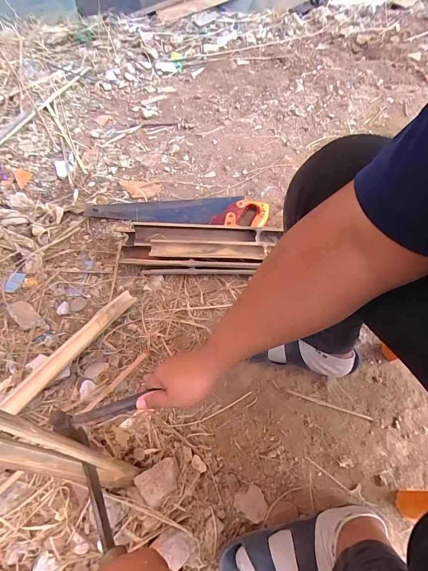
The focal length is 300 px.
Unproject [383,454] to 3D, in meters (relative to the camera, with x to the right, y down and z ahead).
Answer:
(0.330, 0.329, 0.593)

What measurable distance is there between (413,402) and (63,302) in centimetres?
81.3

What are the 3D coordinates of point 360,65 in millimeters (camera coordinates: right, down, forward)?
(738, -1111, 1535)

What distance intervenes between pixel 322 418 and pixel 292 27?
2264mm

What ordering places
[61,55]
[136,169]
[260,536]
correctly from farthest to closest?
[61,55] → [136,169] → [260,536]

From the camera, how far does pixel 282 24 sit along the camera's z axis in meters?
1.901

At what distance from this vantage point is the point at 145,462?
1.813ft

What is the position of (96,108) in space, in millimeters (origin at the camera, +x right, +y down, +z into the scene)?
(-501, -753, 1298)

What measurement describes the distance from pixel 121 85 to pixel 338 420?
156.9 centimetres

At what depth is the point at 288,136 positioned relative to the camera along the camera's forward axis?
114.7cm

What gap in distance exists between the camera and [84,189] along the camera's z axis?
3.170 feet

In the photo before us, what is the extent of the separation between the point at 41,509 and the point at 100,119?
1296 millimetres

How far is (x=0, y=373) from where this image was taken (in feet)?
2.048

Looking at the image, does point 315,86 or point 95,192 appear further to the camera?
point 315,86

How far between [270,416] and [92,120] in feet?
4.230

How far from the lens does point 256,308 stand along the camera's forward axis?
326 millimetres

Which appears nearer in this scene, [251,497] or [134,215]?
[251,497]

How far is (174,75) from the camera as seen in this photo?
149.3 centimetres

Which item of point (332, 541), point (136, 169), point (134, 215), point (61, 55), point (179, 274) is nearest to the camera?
point (332, 541)

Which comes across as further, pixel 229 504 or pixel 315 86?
pixel 315 86

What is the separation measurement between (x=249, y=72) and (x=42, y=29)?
45.22 inches

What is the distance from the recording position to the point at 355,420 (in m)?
0.621

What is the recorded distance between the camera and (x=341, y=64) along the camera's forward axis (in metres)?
1.516
